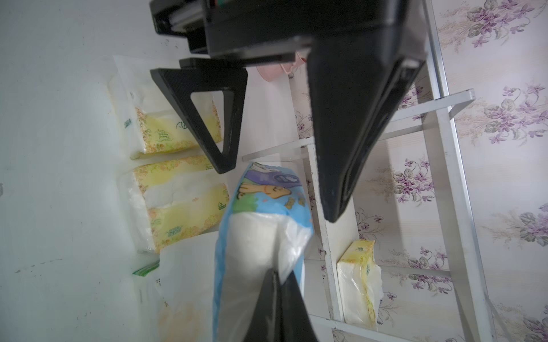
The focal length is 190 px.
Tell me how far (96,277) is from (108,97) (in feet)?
0.64

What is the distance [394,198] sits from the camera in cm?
55.8

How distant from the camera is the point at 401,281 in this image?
1.858ft

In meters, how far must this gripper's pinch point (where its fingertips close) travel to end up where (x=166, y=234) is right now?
0.18

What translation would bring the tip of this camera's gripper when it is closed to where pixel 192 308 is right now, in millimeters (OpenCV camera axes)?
(-101, 105, 136)

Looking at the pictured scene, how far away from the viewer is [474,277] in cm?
21.6

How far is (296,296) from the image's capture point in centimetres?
7.5

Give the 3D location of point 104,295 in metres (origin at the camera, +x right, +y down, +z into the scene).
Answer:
(-0.185, 0.126, 0.206)

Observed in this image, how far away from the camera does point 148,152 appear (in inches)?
8.73

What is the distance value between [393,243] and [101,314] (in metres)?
0.65

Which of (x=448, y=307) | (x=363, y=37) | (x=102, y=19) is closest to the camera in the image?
(x=363, y=37)

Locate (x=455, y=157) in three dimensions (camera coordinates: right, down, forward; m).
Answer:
(0.208, -0.014, 0.223)

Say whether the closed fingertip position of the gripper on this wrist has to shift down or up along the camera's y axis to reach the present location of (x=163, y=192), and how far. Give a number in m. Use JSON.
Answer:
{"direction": "up", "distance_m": 0.027}

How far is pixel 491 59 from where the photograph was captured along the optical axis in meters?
0.43

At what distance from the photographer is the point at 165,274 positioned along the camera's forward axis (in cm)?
21.6

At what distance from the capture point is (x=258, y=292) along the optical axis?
82mm

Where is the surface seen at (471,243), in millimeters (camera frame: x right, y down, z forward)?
(221, 78, 217)

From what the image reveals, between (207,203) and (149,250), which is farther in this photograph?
(207,203)

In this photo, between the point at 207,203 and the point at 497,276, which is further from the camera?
the point at 497,276

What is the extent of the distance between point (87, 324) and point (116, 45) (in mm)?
302

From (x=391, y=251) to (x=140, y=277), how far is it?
62.4cm

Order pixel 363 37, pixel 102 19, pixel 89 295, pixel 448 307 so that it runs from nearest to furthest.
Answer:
pixel 363 37 < pixel 89 295 < pixel 102 19 < pixel 448 307

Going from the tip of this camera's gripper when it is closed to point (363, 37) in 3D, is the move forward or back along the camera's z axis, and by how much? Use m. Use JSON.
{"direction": "back", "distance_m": 0.045}

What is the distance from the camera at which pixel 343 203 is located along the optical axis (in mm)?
91

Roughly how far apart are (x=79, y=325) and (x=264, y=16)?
11.61 inches

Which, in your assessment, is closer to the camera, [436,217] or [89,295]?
[89,295]

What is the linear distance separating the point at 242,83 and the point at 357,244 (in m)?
0.37
